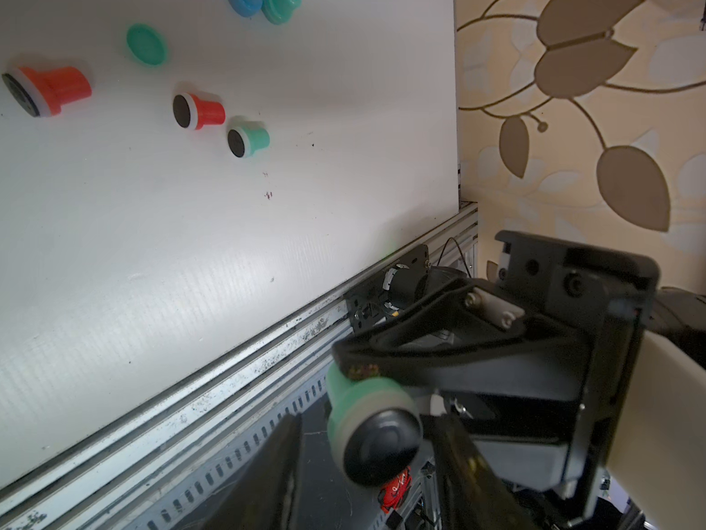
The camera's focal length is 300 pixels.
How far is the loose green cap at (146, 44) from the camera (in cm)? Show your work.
True size ≈ 2.6 cm
Opposite edges: (135, 58), (158, 32)
Size in the image = √((158 - 135)² + (58 - 32)²) = 35 px
Depth = focal length × true size / size in the image = 300 × 2.6 / 35 = 22.3 cm
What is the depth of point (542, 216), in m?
0.599
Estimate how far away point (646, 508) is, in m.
0.103
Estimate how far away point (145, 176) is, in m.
0.244
